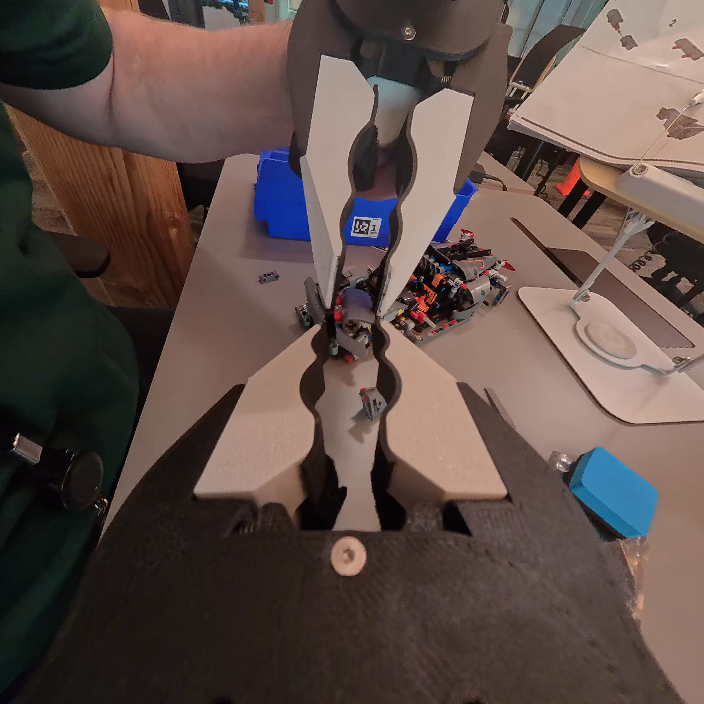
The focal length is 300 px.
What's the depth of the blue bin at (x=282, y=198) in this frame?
0.37 meters.
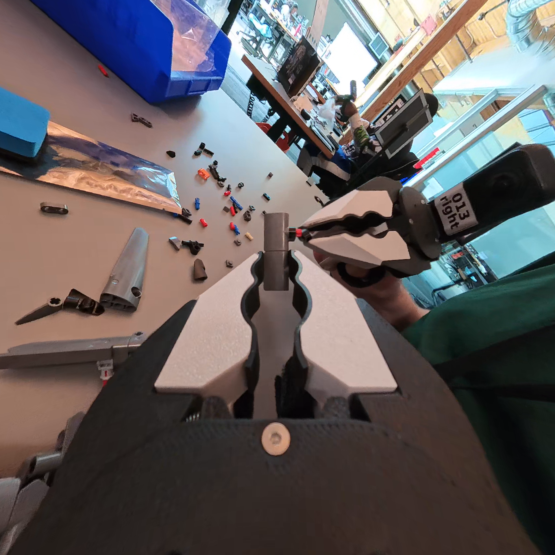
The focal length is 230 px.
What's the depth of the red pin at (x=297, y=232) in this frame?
0.15 meters.
